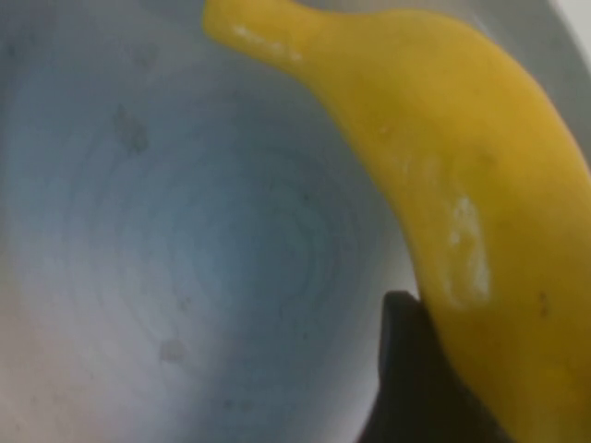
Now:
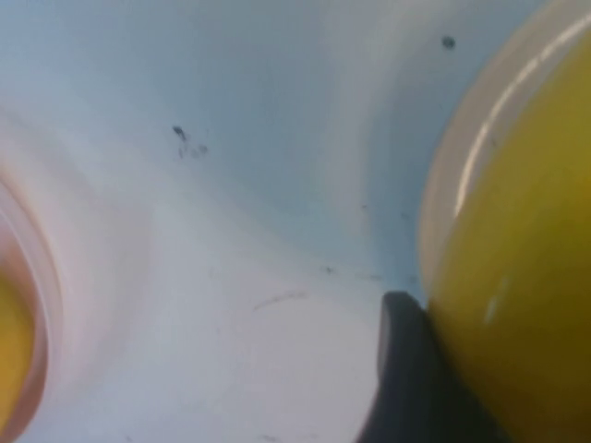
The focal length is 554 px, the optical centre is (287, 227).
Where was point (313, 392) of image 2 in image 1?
out of view
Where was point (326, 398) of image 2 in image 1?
out of view
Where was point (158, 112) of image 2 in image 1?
out of view
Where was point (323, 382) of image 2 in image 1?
out of view
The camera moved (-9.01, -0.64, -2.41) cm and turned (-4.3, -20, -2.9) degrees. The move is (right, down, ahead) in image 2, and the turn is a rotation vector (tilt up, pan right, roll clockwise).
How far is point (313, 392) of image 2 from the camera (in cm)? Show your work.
Same point in image 1: out of view, so can't triangulate
Depth: about 24.0 cm
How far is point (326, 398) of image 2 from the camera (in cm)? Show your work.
Same point in image 1: out of view, so can't triangulate
Depth: about 24.0 cm
